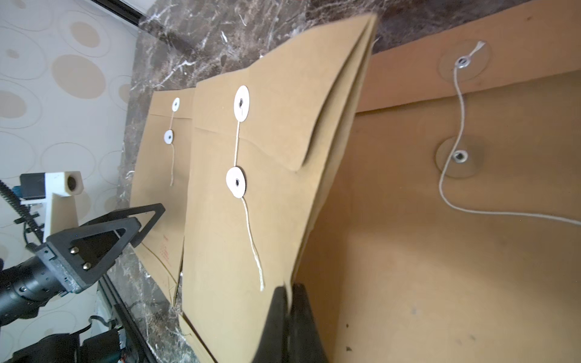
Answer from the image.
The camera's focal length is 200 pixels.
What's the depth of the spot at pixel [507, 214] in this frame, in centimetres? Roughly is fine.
approx. 11 centimetres

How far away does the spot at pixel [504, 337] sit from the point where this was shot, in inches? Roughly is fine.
approx. 4 inches

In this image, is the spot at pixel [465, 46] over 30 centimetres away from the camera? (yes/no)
no

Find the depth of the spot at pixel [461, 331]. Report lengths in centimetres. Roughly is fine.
approx. 12 centimetres

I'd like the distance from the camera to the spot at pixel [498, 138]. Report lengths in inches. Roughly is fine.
approx. 5 inches

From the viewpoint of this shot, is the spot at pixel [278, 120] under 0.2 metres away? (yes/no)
yes

